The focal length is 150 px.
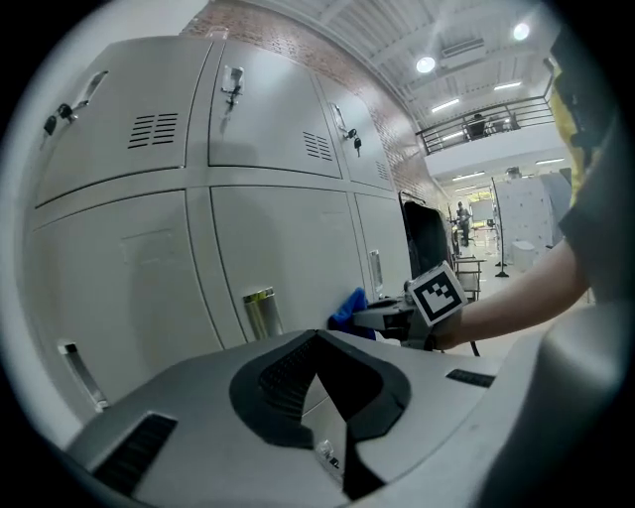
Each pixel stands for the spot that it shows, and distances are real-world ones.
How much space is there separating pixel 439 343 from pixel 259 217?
1.116 ft

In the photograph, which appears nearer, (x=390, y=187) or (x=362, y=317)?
(x=362, y=317)

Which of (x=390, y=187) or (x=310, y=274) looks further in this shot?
(x=390, y=187)

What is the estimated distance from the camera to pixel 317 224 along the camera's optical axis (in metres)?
0.26

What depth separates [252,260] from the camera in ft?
0.62

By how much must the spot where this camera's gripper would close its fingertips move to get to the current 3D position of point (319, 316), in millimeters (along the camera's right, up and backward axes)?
(-5, -55, -141)

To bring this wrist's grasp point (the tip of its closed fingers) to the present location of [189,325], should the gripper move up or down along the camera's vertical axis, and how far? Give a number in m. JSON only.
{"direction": "down", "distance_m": 0.031}

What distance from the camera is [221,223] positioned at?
16.8cm

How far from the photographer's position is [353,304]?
26.8cm

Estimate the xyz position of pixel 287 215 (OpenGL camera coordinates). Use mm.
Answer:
(-48, 60, -226)

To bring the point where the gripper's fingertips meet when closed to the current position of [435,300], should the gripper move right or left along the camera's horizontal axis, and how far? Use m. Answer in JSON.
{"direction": "right", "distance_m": 0.161}

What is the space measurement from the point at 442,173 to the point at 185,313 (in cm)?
564.9

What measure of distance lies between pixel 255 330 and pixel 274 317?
3.2 centimetres

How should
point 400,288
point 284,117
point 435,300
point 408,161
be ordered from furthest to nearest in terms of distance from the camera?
point 408,161 → point 400,288 → point 284,117 → point 435,300

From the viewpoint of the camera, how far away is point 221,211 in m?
0.17

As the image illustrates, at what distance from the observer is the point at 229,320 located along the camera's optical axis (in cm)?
16.4

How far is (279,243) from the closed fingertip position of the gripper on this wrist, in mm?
142

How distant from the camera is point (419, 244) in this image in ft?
3.67

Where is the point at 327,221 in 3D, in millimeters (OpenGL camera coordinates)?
(18, 61, -278)

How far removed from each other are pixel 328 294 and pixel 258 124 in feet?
1.07

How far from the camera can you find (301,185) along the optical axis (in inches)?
9.66

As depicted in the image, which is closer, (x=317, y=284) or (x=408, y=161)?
(x=317, y=284)

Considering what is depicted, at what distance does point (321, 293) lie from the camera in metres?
0.26

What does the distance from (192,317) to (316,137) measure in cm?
38.4

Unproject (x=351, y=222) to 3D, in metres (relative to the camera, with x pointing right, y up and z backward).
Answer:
(0.074, 0.069, -0.321)

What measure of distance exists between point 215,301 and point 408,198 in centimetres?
149.0

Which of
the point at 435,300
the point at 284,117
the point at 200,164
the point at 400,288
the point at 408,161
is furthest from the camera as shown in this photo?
the point at 408,161
